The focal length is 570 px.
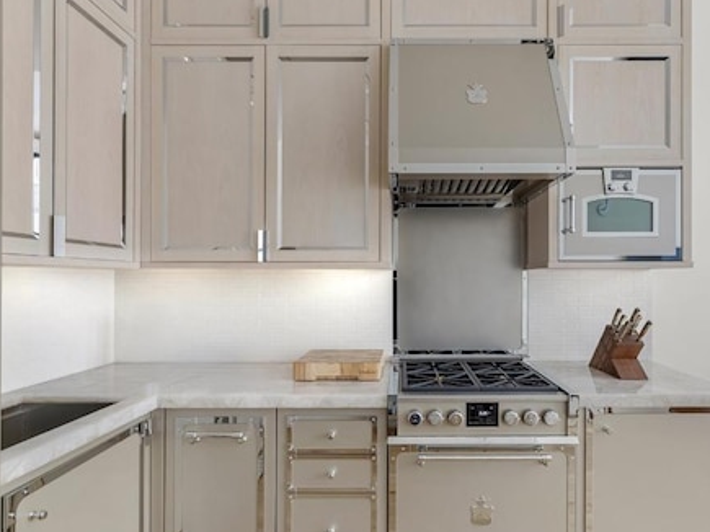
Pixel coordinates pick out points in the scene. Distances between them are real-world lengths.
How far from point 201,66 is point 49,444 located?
1672mm

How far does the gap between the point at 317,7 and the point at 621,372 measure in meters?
2.03

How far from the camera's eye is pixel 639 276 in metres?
2.74

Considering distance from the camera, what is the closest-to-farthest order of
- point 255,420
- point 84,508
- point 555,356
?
1. point 84,508
2. point 255,420
3. point 555,356

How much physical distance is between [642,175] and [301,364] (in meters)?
1.67

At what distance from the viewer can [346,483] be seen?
2.14 metres

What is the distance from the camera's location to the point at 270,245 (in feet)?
8.28

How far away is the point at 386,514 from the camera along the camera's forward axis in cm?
213

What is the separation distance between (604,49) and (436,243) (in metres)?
1.14

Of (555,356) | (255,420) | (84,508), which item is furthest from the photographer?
(555,356)

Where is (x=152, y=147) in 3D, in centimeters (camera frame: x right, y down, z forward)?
(-86, -51, 259)

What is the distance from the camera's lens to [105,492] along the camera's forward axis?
6.14 ft

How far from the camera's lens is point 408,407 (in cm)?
209

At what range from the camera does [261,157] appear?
8.30 ft

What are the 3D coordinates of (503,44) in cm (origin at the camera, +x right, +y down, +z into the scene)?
(64, -94, 240)

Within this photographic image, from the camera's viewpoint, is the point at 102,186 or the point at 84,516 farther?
the point at 102,186

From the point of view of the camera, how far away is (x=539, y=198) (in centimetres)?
259

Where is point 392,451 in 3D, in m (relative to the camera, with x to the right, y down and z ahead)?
(0.14, 0.69, 2.11)

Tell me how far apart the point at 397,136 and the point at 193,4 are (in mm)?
1133

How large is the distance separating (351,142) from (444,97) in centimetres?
45

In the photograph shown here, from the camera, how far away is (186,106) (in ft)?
8.44

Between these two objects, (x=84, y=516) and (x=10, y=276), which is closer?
(x=84, y=516)

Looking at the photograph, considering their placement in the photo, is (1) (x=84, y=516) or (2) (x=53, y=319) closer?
(1) (x=84, y=516)
